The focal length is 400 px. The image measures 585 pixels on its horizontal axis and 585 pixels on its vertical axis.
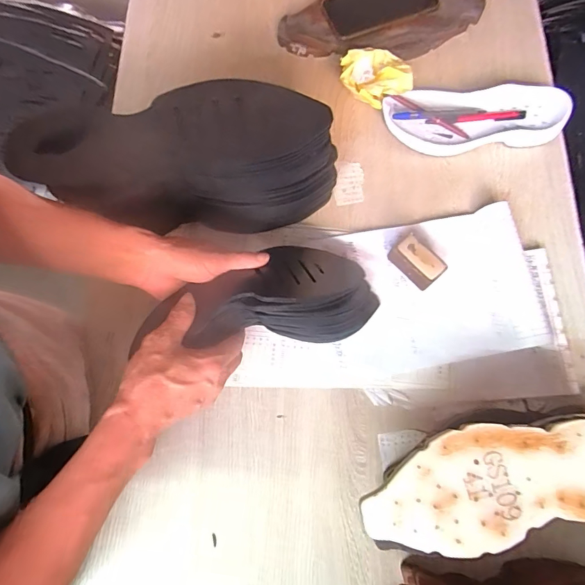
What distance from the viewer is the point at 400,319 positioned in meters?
0.525

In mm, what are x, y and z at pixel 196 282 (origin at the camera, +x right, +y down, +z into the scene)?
(-100, -11, 422)

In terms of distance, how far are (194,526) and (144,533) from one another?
58 mm

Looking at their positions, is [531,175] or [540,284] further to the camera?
[531,175]

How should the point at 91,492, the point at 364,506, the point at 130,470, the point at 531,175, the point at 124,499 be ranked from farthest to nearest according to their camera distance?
the point at 531,175
the point at 124,499
the point at 364,506
the point at 130,470
the point at 91,492

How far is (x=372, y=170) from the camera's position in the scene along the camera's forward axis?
0.594m

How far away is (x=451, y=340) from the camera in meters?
0.516

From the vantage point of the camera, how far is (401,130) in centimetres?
58.7

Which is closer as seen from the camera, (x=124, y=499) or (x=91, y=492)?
(x=91, y=492)

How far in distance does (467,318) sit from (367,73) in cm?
37.2

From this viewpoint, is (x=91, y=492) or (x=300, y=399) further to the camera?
(x=300, y=399)

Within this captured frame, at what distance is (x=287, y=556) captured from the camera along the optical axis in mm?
462

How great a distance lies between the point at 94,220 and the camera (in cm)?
38.6

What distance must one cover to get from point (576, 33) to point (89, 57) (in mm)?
1229

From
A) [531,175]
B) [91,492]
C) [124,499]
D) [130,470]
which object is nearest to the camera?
[91,492]

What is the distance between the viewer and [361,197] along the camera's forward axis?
582mm

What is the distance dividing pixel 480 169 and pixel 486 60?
8.05 inches

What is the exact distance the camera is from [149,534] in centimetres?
46.7

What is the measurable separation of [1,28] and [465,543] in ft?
5.367

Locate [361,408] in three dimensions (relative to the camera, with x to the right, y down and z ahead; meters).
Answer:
(0.086, 0.145, 0.505)

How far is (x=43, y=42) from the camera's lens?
118.2 cm

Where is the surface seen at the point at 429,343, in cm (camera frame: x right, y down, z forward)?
(17.4, 6.5, 51.5)

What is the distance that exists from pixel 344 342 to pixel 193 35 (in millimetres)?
554
